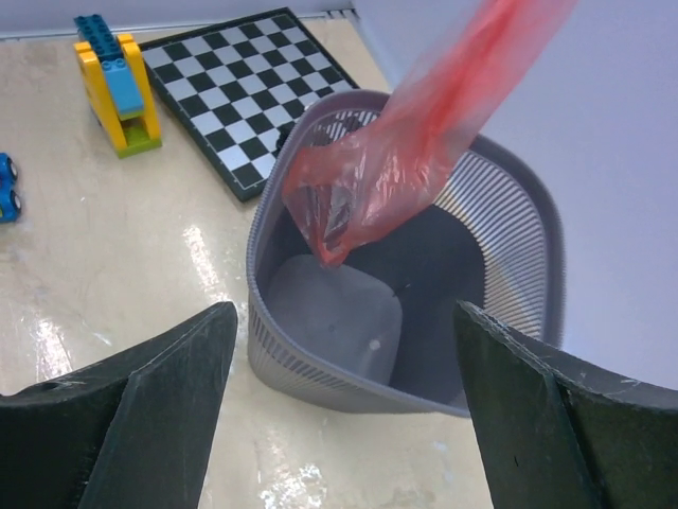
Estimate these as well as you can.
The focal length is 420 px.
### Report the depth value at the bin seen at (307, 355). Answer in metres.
0.256 m.

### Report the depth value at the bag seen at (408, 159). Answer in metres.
0.296 m.

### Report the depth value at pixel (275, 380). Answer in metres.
0.437 m.

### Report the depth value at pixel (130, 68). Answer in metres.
0.504 m.

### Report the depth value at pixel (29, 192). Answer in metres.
0.532 m.

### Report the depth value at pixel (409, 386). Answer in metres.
0.508 m.

